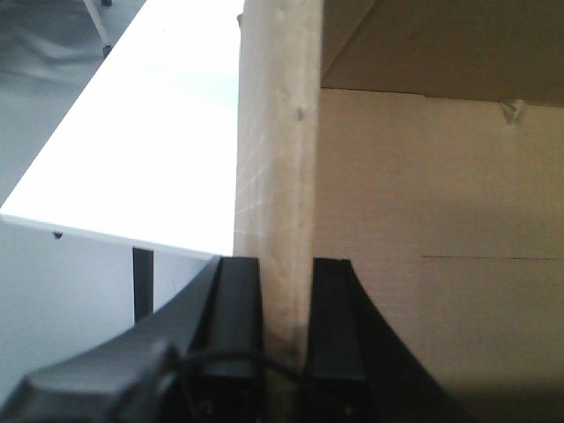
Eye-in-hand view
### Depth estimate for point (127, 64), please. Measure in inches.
27.1 inches.

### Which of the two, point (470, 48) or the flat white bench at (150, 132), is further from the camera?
The flat white bench at (150, 132).

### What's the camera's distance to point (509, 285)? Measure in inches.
13.6 inches.

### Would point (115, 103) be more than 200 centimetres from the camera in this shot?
No.

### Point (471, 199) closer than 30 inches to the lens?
Yes.

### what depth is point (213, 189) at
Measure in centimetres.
59.4 centimetres.

